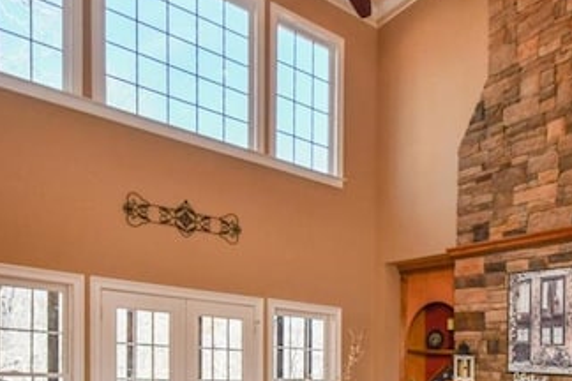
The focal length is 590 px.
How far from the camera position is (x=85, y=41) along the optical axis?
585 centimetres

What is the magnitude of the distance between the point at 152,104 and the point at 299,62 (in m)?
1.91

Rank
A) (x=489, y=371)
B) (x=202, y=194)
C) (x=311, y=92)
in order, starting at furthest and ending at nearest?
1. (x=311, y=92)
2. (x=202, y=194)
3. (x=489, y=371)

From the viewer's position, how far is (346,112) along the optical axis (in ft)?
24.4

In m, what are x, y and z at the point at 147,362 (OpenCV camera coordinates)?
(-1.28, 1.63, 5.65)

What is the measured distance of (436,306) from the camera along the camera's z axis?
6.77 m

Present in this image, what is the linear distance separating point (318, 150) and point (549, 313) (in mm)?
3533

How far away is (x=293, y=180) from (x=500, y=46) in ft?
8.64

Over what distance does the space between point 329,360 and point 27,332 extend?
3147mm

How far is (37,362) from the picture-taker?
520 centimetres

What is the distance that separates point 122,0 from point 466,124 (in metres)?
3.58

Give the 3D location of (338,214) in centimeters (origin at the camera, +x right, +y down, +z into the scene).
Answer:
(64, 30, 710)

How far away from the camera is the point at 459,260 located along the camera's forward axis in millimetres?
5768

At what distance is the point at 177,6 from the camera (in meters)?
6.52

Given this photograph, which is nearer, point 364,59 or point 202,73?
point 202,73

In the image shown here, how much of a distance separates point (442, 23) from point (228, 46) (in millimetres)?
2412

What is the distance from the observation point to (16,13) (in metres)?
5.66

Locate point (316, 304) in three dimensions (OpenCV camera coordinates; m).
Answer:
(0.36, 1.32, 6.72)

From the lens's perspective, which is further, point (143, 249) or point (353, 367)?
point (353, 367)

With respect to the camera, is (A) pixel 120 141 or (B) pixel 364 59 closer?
(A) pixel 120 141

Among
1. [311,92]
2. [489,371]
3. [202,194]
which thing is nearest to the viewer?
[489,371]

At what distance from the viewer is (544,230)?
4.88 metres

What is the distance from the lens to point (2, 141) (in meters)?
5.31
